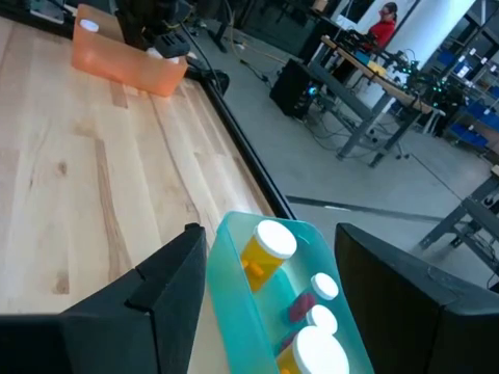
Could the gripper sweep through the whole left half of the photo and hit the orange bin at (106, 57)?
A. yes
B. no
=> A
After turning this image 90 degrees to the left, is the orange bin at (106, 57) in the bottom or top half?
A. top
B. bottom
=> B
